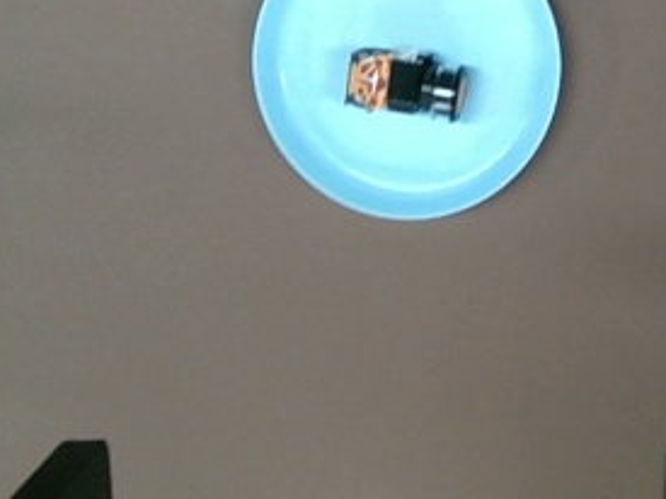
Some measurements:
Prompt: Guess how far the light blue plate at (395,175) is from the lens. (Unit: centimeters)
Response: roughly 57.8 cm

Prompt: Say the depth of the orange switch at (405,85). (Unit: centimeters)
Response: roughly 53.4 cm

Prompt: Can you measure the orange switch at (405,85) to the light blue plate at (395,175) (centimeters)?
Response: roughly 6.5 cm

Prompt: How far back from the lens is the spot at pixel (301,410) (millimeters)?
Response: roughly 651 mm

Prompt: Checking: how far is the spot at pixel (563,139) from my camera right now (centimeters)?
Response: roughly 54.9 cm

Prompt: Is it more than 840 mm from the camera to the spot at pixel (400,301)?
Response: no

